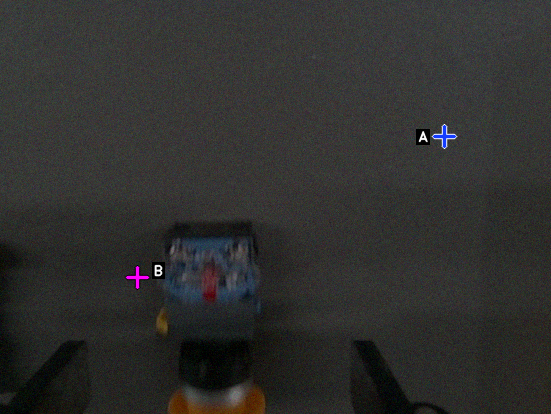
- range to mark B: 19cm
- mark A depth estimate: 19cm
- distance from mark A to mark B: 14cm
